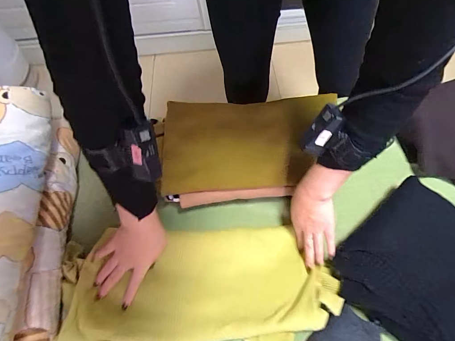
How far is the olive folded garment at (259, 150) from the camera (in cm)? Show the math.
Edges: (166, 108), (336, 100)
Physical size ≈ 31.7 cm
Apparent size = sqrt((336 - 166)^2 + (108 - 100)^2) = 170 px
Focal length ≈ 280 px
Depth = focal length * physical size / apparent size = 280 * 31.7 / 170 = 52.2 cm
